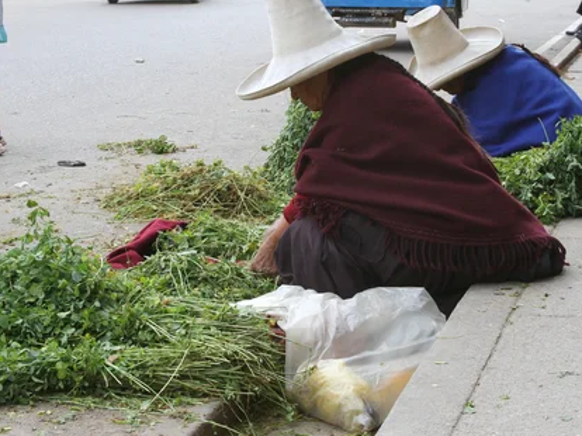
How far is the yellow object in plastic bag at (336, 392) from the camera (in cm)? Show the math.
Edge pixels: (288, 391), (370, 391)
Actual size ≈ 22.5 cm
Size in the image = 370 − 288 = 82 px
Focal length ≈ 1290 px
Depth = focal length × actual size ÷ size in the image = 1290 × 22.5 ÷ 82 = 354.0 cm
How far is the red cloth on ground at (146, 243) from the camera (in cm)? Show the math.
Edge pixels: (112, 268), (175, 219)
Actual size ≈ 29.3 cm
Size in the image = √((175 − 112)² + (268 − 219)²) = 80 px
Depth = focal length × actual size ÷ size in the image = 1290 × 29.3 ÷ 80 = 472.5 cm
